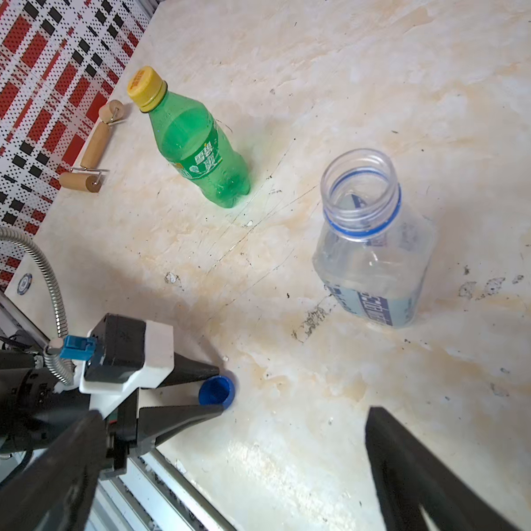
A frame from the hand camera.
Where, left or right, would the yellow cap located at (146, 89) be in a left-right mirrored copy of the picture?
Right.
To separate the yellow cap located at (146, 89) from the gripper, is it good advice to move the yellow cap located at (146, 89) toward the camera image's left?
Yes.
